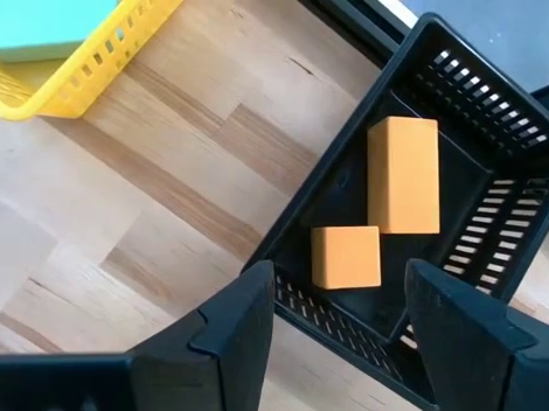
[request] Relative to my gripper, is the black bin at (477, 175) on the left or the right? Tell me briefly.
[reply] I'd say right.
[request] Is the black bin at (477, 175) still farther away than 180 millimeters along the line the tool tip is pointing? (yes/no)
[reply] No.
